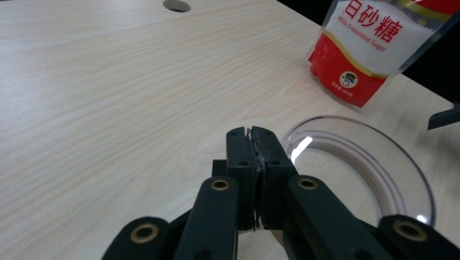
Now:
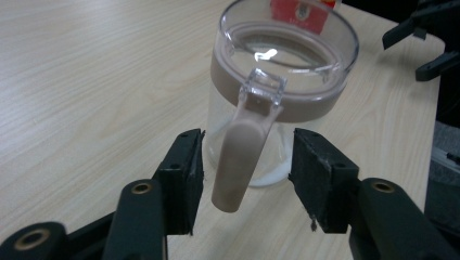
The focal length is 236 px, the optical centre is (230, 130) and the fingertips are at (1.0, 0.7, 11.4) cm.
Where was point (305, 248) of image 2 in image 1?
out of view
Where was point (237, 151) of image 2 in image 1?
out of view
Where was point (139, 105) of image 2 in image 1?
[170, 181]
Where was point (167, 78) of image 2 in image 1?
[201, 146]
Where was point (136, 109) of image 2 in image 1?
[166, 187]
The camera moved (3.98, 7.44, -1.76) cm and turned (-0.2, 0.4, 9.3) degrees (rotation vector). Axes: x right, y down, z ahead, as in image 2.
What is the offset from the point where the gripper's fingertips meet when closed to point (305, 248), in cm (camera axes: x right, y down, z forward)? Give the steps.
Match in image 1: out of view, so can't triangulate
Depth by eye: about 15.7 cm
Right of the camera = (x - centre x) * depth / focal length = (305 - 230) * 15.7 / 236 = 5.0 cm
Down from the camera = (y - centre y) * depth / focal length = (248 - 130) * 15.7 / 236 = 7.8 cm
From the fingertips = (right, down, depth) - fingertips = (5.0, 7.8, 15.7) - (1.0, 0.7, 11.4) = (4.0, 7.1, 4.3) cm
Would the fingertips close on that exact spot? no
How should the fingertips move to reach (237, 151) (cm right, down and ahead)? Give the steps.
Match in image 1: out of view, so can't triangulate
Depth by eye: about 8.4 cm
Right of the camera = (x - centre x) * depth / focal length = (237 - 230) * 8.4 / 236 = 0.2 cm
Down from the camera = (y - centre y) * depth / focal length = (151 - 130) * 8.4 / 236 = 0.7 cm
From the fingertips = (right, down, depth) - fingertips = (0.2, 0.7, 8.4) - (1.0, 0.7, 11.4) = (-0.8, 0.0, -3.0) cm
Would the fingertips close on that exact spot? maybe
